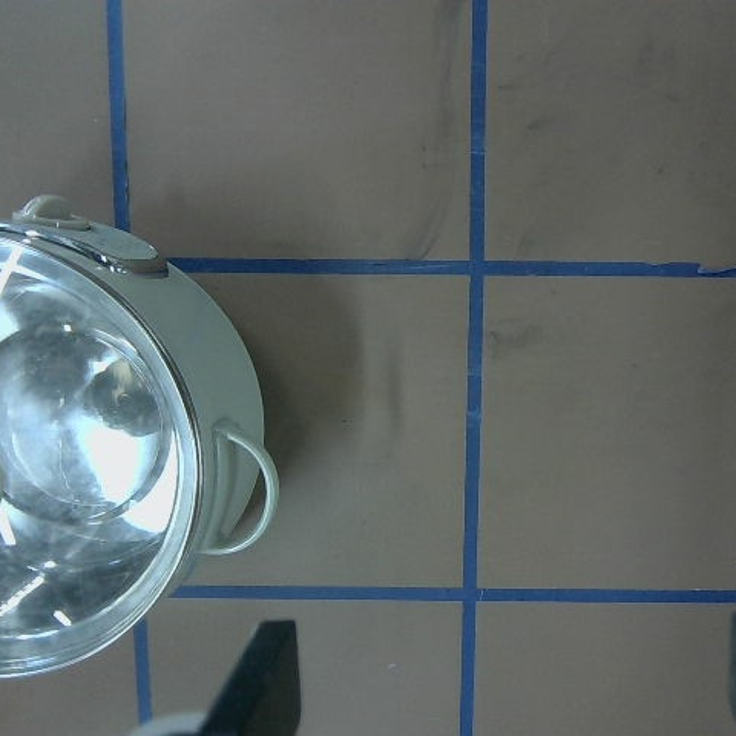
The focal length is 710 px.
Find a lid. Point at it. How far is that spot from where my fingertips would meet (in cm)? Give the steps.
Where the fingertips would meet: pixel (509, 629), depth ~ 16.0 cm
Lid: pixel (78, 460), depth ~ 45.7 cm
Forward = object depth - fingertip depth = 45.7 - 16.0 = 29.7 cm
Right of the fingertips ~ -25.8 cm
Down from the fingertips ~ 0.3 cm
Total distance = sqrt(forward**2 + right**2 + down**2) = sqrt(29.7**2 + (-25.8)**2 + 0.3**2) = 39.3 cm
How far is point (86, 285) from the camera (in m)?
0.363
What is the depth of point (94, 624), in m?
0.392
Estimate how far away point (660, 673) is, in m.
0.532
